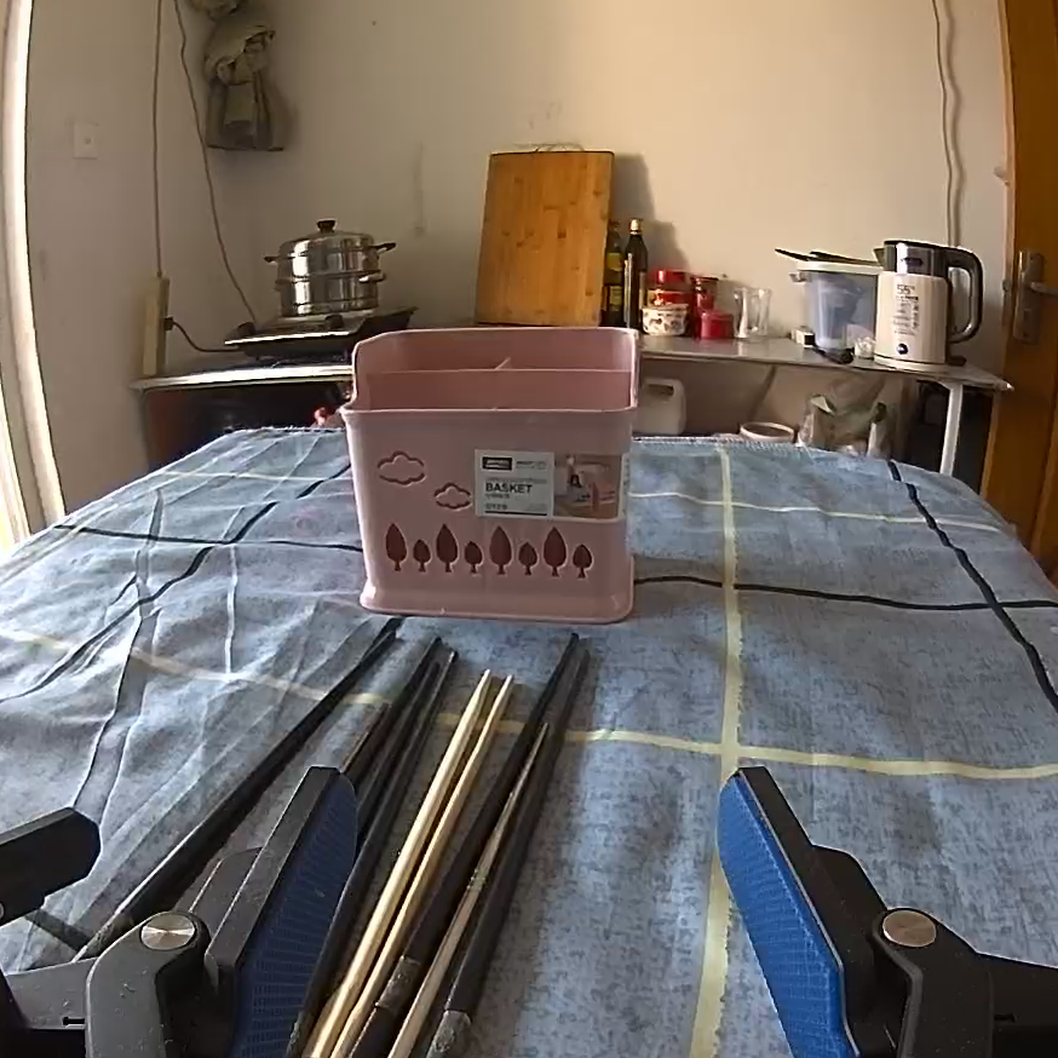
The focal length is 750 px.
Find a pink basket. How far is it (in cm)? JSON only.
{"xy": [486, 441], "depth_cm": 35.5}
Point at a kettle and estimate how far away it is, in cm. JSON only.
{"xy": [915, 271], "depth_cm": 111.7}
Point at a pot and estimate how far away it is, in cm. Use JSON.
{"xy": [325, 271], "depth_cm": 149.5}
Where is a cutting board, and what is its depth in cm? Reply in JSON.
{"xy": [546, 206], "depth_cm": 159.1}
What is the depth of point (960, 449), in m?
1.328
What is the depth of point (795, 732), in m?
0.285
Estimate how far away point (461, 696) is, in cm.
32.2
